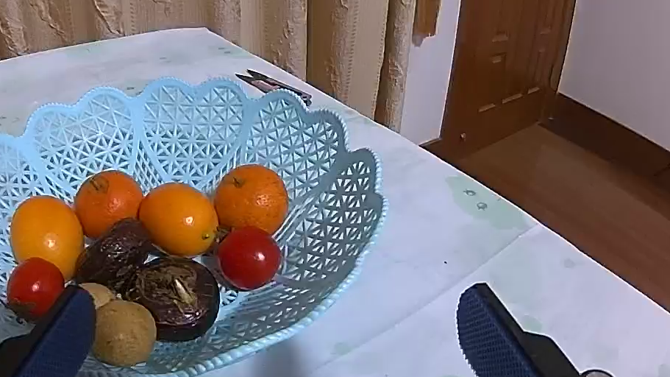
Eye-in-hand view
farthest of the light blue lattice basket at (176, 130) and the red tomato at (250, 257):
the light blue lattice basket
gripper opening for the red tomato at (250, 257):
0.028 metres
